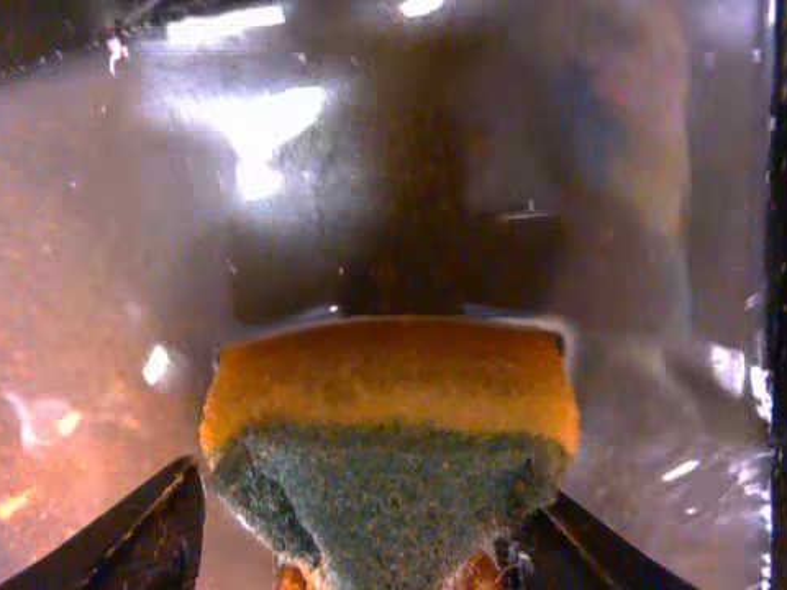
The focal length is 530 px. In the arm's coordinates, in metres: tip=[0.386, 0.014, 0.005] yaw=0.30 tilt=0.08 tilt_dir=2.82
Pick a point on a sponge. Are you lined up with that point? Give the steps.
Sponge: pixel (389, 425)
Where the gripper would land: (344, 488)
Offset right in the image ≈ 0.007 m
Offset up in the image ≈ 0.026 m
Image right, in the arm's axes = (cos(yaw), sin(yaw)) = (cos(0.30), sin(0.30)) = (0.955, 0.296)
Image up, in the arm's axes = (-sin(yaw), cos(yaw)) = (-0.296, 0.955)
Move = offset right × image right + offset up × image up = 0.007 × (0.955, 0.296) + 0.026 × (-0.296, 0.955) = (-0.001, 0.027) m
New position = tip + move = (0.386, 0.014) + (-0.001, 0.027) = (0.385, 0.041) m
Length of the move = √((-0.001)² + 0.027²) = 0.027 m
Lined up (within 0.02 m)? 0.027 ≥ 0.02, so no
